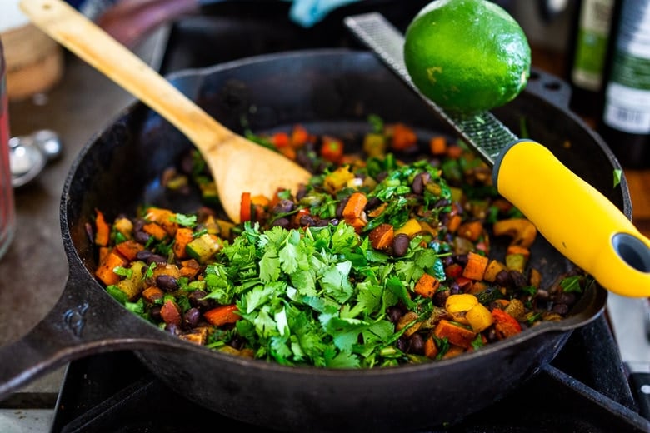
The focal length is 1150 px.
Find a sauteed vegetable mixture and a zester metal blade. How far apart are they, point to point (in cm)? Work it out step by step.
Sauteed vegetable mixture: pixel (338, 259), depth ≈ 59.1 cm
Zester metal blade: pixel (394, 57), depth ≈ 70.8 cm
Gap across the image ≈ 12.5 cm
Depth gap = 70.8 - 59.1 = 11.7 cm
Total distance = √(gap across the image² + depth gap²) = √(12.5² + 11.7²) = 17.1 cm
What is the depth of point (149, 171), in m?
0.734
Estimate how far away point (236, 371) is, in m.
0.520
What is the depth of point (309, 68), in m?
0.770
